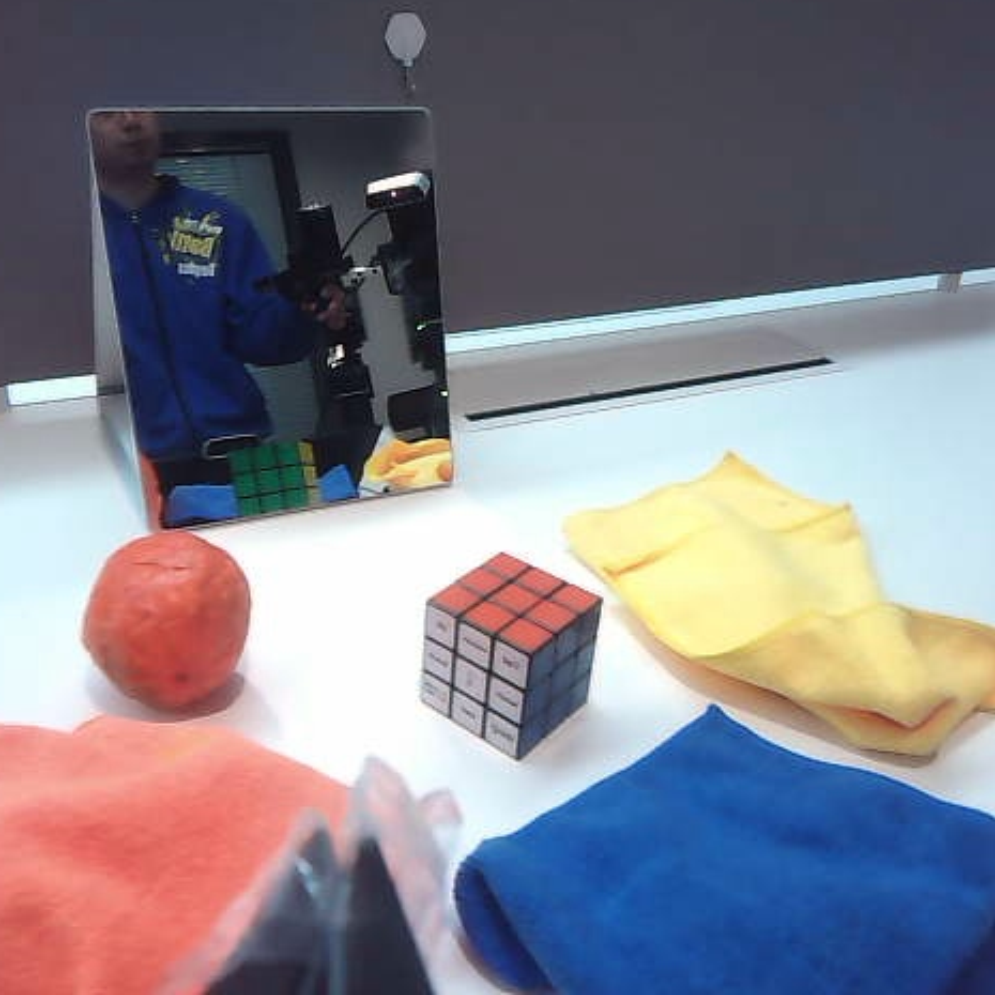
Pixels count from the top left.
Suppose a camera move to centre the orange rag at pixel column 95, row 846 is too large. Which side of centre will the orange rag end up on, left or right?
right
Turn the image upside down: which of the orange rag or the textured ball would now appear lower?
the textured ball
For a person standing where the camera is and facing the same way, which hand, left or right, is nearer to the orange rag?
left
